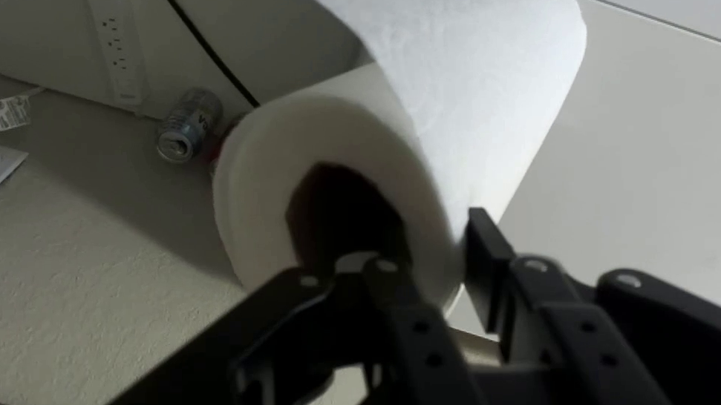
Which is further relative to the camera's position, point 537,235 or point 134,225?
point 134,225

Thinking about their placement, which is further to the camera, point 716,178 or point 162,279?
point 162,279

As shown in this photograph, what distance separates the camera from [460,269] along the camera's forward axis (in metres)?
0.162

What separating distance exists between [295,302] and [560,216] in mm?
426

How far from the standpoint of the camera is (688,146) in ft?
1.446

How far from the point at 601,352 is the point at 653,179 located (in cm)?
42.1

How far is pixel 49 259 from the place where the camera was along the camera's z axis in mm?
590

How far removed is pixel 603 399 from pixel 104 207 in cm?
68.6

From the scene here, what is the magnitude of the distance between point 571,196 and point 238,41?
48.3 cm

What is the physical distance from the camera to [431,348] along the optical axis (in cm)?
9.4

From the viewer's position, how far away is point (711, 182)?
45.9 cm

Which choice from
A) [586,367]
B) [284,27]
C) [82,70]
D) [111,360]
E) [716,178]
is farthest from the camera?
[82,70]

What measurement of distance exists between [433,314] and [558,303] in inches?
1.01

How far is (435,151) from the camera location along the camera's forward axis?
0.152 metres

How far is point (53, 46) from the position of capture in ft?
2.479

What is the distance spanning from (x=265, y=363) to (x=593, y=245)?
46.9cm

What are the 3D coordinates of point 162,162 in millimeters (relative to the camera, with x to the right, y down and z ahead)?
(-279, -57, 753)

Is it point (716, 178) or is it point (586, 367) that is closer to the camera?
point (586, 367)

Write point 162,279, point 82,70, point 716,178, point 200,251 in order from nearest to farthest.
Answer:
point 716,178 < point 162,279 < point 200,251 < point 82,70

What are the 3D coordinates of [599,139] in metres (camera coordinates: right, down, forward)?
(0.189, -0.051, 0.444)

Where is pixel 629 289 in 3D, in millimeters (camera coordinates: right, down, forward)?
(57, 18, 120)

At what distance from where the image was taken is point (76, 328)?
53.7 cm

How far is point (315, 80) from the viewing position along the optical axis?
0.762 meters
